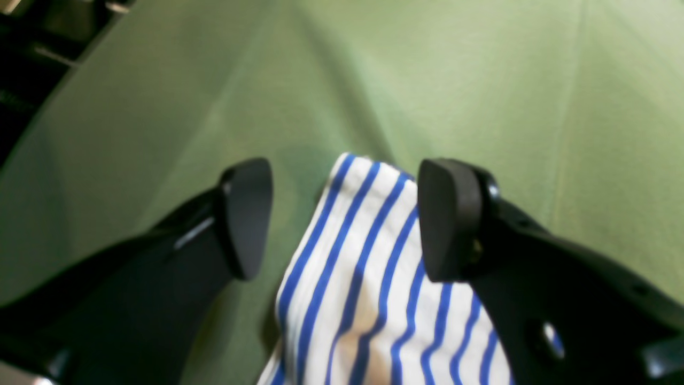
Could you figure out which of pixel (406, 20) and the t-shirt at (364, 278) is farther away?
Pixel (406, 20).
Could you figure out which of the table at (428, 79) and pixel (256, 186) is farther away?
The table at (428, 79).
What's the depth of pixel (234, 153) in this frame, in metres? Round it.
About 0.19 metres.
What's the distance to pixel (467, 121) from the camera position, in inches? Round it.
About 8 inches.
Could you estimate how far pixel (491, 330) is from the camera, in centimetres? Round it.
About 17 centimetres.
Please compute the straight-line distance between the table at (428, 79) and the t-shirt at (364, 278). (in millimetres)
About 150 millimetres.
